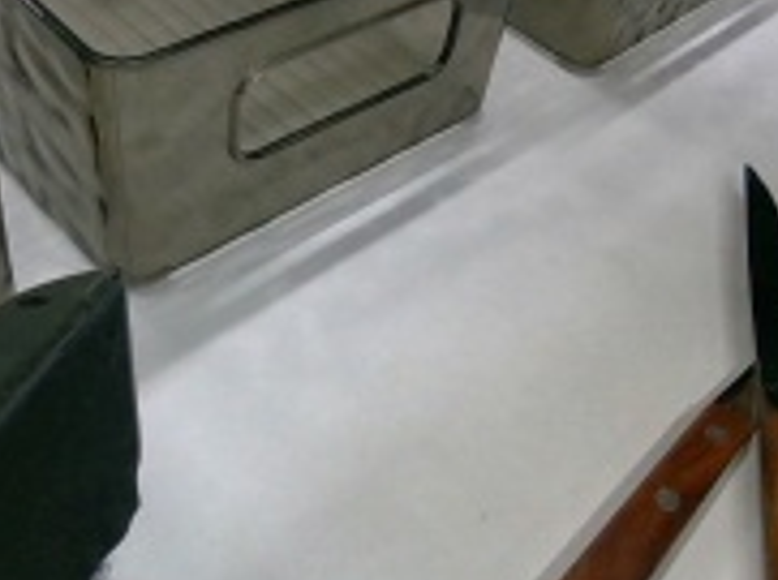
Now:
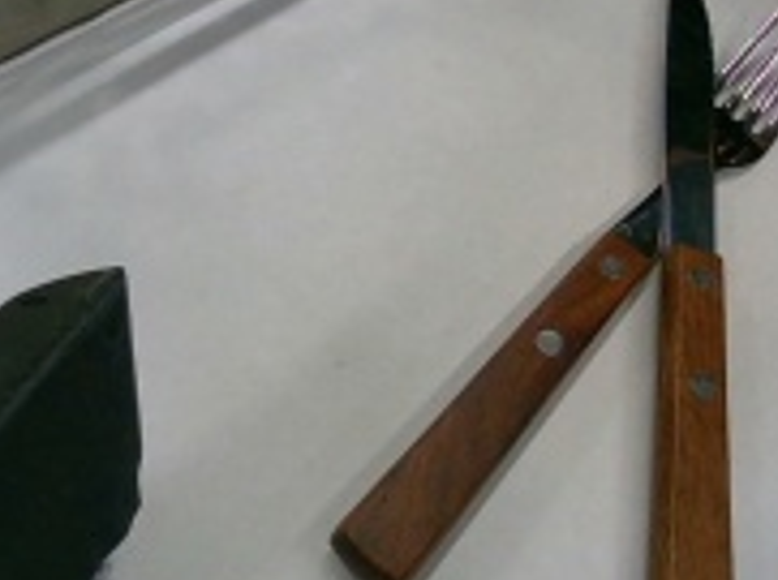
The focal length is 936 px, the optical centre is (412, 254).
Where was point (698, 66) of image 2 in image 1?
[777, 262]
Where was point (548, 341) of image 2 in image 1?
[665, 498]
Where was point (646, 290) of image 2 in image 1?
[748, 455]
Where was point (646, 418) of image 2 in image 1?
[758, 571]
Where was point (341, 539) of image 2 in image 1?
out of view
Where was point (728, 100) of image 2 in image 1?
out of view
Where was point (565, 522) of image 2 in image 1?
out of view
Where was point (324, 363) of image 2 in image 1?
[470, 515]
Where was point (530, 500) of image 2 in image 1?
out of view
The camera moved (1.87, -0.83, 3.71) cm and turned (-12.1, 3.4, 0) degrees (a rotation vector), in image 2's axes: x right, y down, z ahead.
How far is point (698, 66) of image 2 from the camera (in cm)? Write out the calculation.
Same point in image 1: (777, 262)
Lens distortion: small
Without the rotation = (777, 262) rotated by (12.1, -3.4, 0) degrees = (721, 64)
Parallax in x = 721 - 698 = 23 px
Pixels from centre = 721 - 412 = 309 px
Depth = (focal length * move right - pixels from centre * move ahead) / parallax = (936 * 1.87 - 309 * 3.71) / 23 = (1750.32 - 1146.39) / 23 = 603.93 / 23 = 26.3 cm
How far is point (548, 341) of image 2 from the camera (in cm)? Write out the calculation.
Same point in image 1: (665, 498)
Lens distortion: small
Without the rotation = (665, 498) rotated by (12.1, -3.4, 0) degrees = (599, 293)
Parallax in x = 599 - 548 = 51 px
Pixels from centre = 599 - 412 = 187 px
Depth = (focal length * move right - pixels from centre * move ahead) / parallax = (936 * 1.87 - 187 * 3.71) / 51 = (1750.32 - 693.77) / 51 = 1056.55 / 51 = 20.7 cm
